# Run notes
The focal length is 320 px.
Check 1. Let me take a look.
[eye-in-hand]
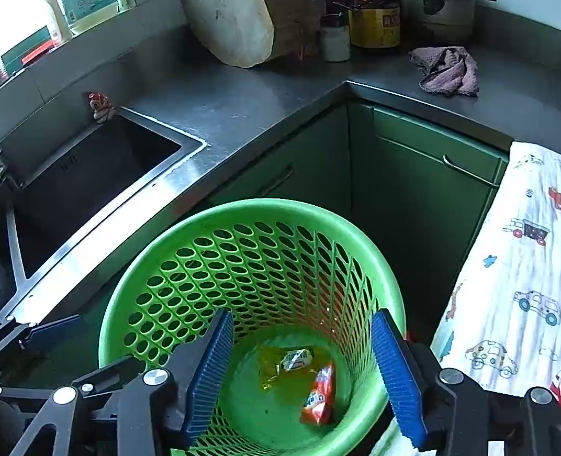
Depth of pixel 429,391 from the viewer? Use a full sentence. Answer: From the look of it, pixel 429,391 is 71 mm from the camera.
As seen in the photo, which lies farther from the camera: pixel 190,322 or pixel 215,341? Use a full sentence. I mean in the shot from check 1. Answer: Depth comparison of pixel 190,322 and pixel 215,341: the farther is pixel 190,322.
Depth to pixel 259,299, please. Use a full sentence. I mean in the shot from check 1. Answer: Pixel 259,299 has a depth from the camera of 430 mm.
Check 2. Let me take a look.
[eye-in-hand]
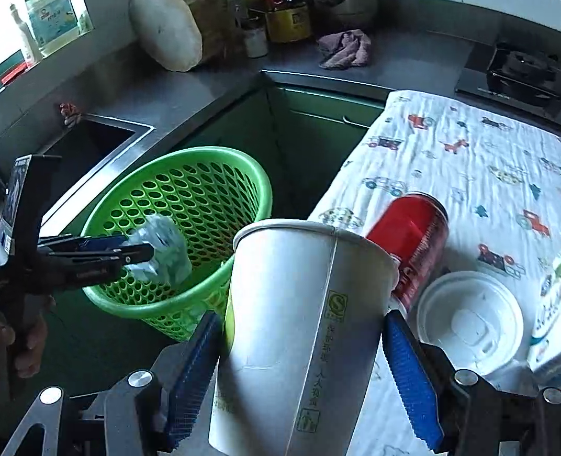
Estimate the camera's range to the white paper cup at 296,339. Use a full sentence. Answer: The range from the camera to the white paper cup at 296,339 is 94 mm.
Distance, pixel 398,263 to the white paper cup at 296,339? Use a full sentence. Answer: Going straight from pixel 398,263 to the white paper cup at 296,339 covers 150 mm.
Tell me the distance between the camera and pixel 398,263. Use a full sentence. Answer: The depth of pixel 398,263 is 220 mm.
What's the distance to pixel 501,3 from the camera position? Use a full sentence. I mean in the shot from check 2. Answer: Pixel 501,3 is at a depth of 606 mm.
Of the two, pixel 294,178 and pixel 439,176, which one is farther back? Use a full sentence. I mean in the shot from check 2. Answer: Of pixel 294,178 and pixel 439,176, the camera is farther from pixel 294,178.
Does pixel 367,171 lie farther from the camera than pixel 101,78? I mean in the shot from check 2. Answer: nope
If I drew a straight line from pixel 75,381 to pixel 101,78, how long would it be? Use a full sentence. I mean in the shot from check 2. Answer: The direct distance between pixel 75,381 and pixel 101,78 works out to 856 mm.
